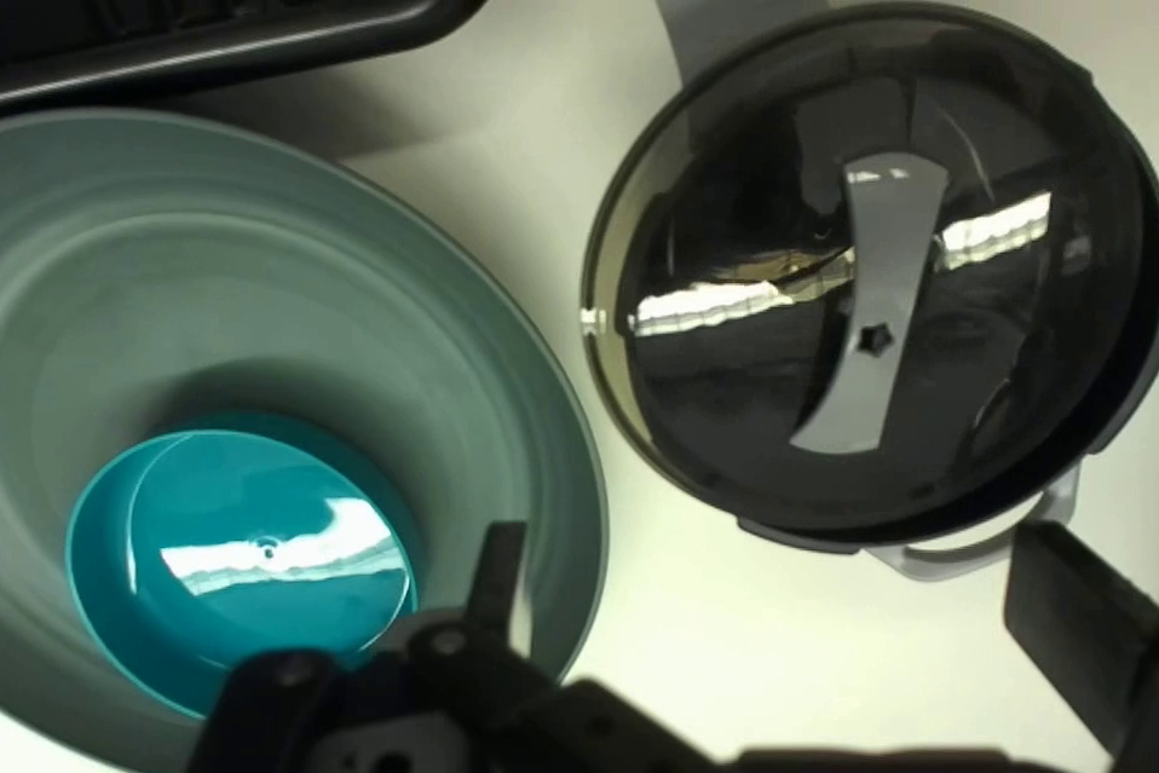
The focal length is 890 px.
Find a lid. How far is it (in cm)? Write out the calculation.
Position in the image: (860, 276)
Endpoints: (628, 159), (1100, 375)
Span in the image = √((1100 − 628)² + (375 − 159)²) = 519 px
Actual span ≈ 11.0 cm
Depth = focal length × actual span / span in the image = 890 × 11.0 / 519 = 18.9 cm
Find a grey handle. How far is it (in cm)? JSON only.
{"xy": [924, 564], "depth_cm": 23.1}
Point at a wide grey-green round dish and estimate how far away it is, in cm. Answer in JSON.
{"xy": [108, 273], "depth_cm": 27.2}
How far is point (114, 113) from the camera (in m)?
0.220
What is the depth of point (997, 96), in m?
0.164
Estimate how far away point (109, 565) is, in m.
0.306
